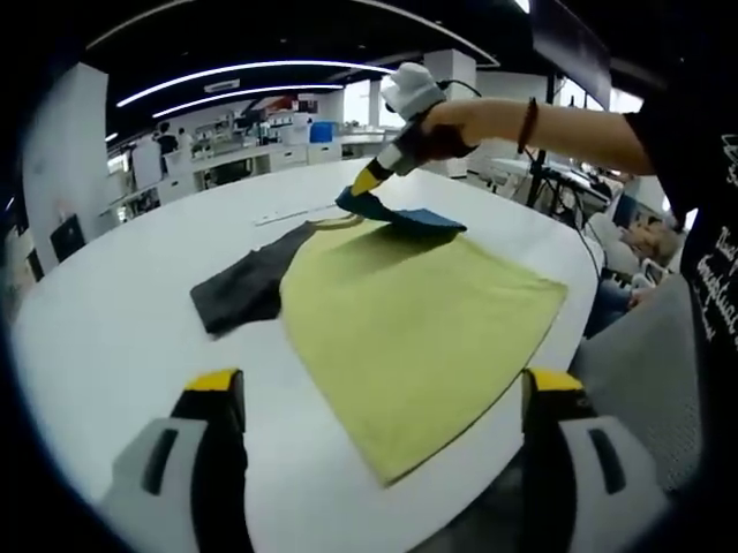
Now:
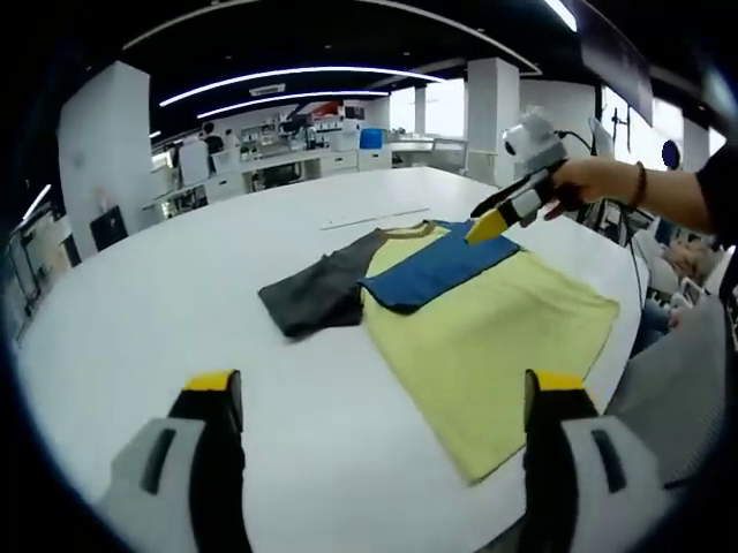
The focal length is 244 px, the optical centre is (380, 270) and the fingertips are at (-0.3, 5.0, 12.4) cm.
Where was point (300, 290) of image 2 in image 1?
[224, 288]
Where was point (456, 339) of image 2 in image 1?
[374, 330]
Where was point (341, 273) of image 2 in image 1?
[265, 268]
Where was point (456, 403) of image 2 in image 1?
[369, 398]
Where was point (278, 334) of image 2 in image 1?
[202, 331]
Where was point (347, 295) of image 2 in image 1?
[266, 289]
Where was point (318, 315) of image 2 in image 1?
[237, 311]
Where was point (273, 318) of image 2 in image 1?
[200, 316]
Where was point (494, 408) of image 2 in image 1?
[413, 403]
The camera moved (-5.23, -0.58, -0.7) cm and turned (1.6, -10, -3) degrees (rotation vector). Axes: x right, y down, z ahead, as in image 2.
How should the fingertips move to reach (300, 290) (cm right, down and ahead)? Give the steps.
Match in image 1: (224, 288)
Lens distortion: too large to triangulate
Depth by eye ~ 32.3 cm
Right of the camera ~ -11.0 cm
Down from the camera ~ 2.8 cm
Offset = (right, down, depth) - fingertips = (-11.0, 2.8, 32.3) - (-0.3, 5.0, 12.4) = (-10.7, -2.2, 19.9) cm
If I closed now, would that point be between the fingertips? no
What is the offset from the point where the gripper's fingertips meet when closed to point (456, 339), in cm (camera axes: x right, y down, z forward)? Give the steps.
Match in image 1: (374, 330)
Lens distortion: too large to triangulate
Depth by eye ~ 26.2 cm
Right of the camera ~ 8.7 cm
Down from the camera ~ 7.9 cm
Offset = (right, down, depth) - fingertips = (8.7, 7.9, 26.2) - (-0.3, 5.0, 12.4) = (9.0, 2.9, 13.8) cm
If I closed now, would that point be between the fingertips? no
